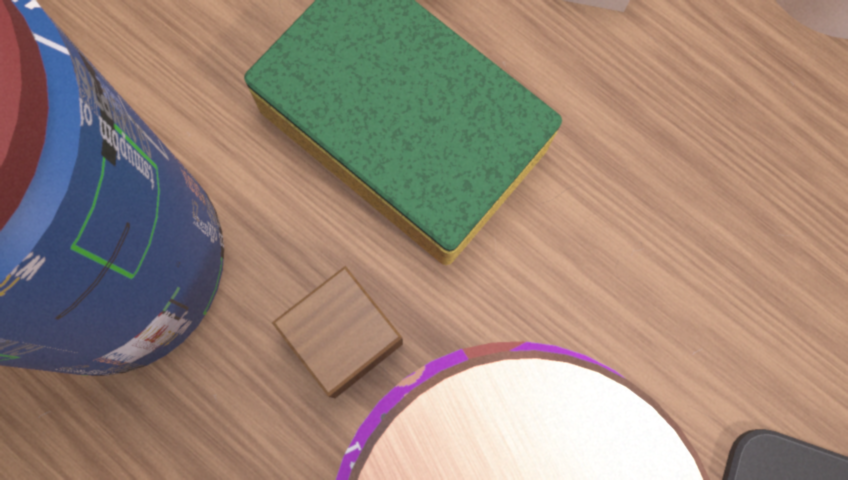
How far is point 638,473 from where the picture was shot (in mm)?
166

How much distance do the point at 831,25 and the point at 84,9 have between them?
0.277 meters

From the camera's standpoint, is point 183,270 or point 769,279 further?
point 769,279

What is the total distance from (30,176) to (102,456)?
0.156m

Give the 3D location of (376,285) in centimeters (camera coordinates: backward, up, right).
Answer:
(-28.8, -1.6, -1.7)

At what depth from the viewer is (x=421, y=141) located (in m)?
0.267

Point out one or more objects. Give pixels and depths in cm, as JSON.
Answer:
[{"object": "cube", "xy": [338, 333], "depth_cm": 25.6}]

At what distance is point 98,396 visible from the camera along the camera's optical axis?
0.279 metres

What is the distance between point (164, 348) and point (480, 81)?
0.441ft

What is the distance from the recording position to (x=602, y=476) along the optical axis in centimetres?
16.6

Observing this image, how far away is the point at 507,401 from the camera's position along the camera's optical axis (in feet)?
0.554

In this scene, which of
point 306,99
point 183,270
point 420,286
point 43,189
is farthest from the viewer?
point 420,286

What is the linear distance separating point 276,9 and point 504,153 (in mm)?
109

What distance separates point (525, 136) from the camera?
0.268 meters

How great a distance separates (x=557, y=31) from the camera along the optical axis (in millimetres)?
310

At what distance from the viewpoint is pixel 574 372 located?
6.71 inches

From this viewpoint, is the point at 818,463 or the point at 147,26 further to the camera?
the point at 147,26

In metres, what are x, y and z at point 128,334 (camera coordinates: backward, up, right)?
(-0.230, -0.026, -0.082)
